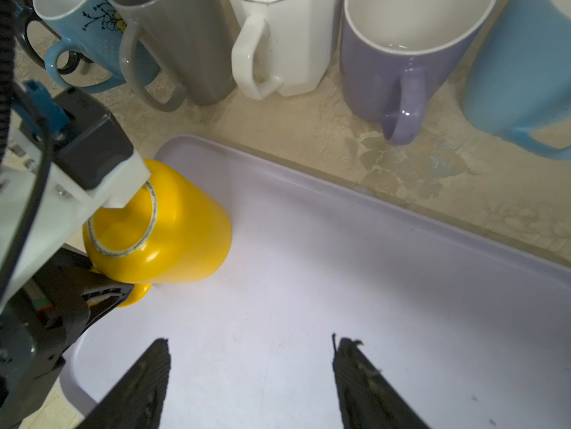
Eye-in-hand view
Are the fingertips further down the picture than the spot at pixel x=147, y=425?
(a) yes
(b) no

(b)

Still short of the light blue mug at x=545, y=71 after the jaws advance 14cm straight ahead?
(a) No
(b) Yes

(a)

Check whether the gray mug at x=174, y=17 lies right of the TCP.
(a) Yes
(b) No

(b)

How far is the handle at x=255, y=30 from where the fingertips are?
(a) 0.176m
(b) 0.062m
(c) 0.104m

(a)

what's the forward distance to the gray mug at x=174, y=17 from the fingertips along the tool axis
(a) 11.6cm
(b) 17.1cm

(b)

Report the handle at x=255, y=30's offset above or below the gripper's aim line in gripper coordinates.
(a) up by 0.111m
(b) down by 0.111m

(a)

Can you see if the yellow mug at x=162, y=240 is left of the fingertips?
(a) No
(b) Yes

(b)

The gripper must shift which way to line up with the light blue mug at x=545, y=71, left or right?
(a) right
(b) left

(a)

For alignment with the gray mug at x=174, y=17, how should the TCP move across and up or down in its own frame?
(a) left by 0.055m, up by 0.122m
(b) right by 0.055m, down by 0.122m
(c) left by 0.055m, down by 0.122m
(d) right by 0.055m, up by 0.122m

(a)

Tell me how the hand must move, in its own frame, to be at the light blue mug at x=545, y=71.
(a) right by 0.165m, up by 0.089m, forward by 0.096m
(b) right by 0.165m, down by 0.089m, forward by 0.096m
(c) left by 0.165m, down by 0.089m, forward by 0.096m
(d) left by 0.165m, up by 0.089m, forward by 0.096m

(a)

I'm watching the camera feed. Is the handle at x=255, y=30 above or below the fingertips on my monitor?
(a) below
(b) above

(b)

